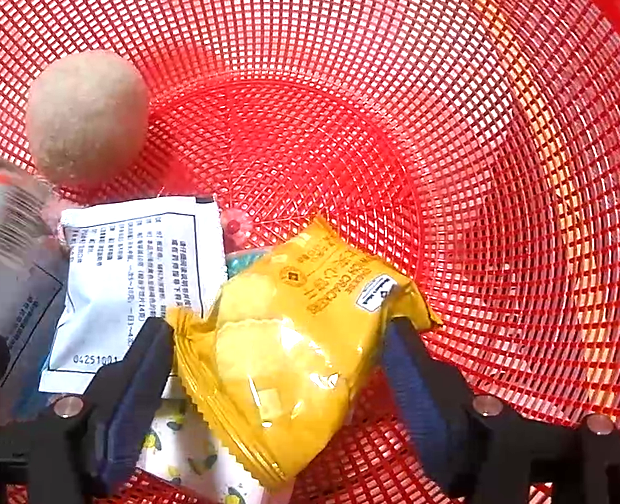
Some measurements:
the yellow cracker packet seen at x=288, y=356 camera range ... 10.8 centimeters
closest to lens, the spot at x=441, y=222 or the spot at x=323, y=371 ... the spot at x=323, y=371
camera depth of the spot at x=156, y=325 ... 10.8 centimeters
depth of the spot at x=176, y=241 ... 15.1 centimeters
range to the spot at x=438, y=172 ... 18.4 centimeters
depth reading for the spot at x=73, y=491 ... 5.1 centimeters
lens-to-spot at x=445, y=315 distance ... 17.5 centimeters
